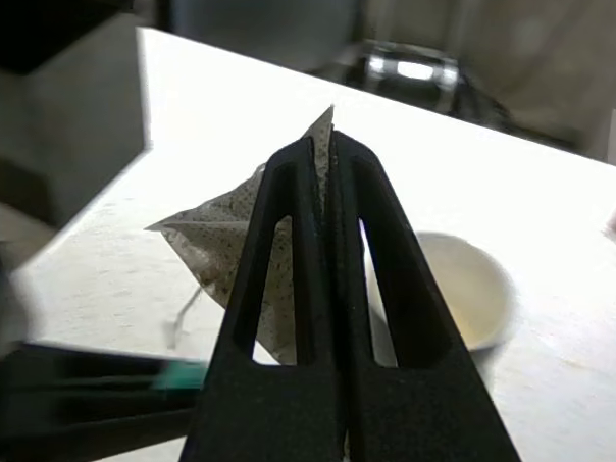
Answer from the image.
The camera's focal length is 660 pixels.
Could you check if pixel [104, 223] is closer to the camera than 28 centimeters? -> No
Say the depth of pixel [337, 47]. No need to be exact. Tell me briefly. -> About 164 centimeters.
Which is the closer of the two, pixel [134, 438] or pixel [54, 164]? Answer in a sentence. -> That would be pixel [134, 438].
How far does pixel [117, 441] lie from the point of view of this shot? No need to be exact. Tell me briefly. -> About 21 centimeters.
